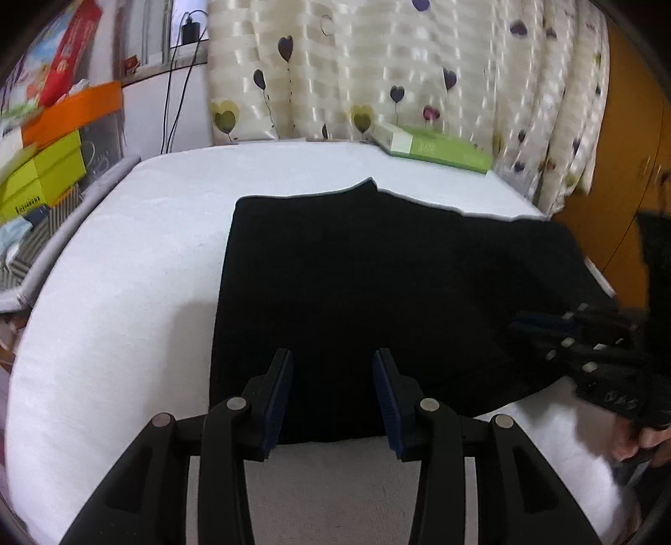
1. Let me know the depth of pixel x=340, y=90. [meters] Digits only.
0.457
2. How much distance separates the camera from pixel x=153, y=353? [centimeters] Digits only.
12.4
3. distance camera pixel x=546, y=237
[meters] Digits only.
0.227
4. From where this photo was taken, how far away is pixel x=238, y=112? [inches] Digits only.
15.2
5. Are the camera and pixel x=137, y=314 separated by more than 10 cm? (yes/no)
yes
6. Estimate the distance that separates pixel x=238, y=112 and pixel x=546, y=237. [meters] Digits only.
0.539
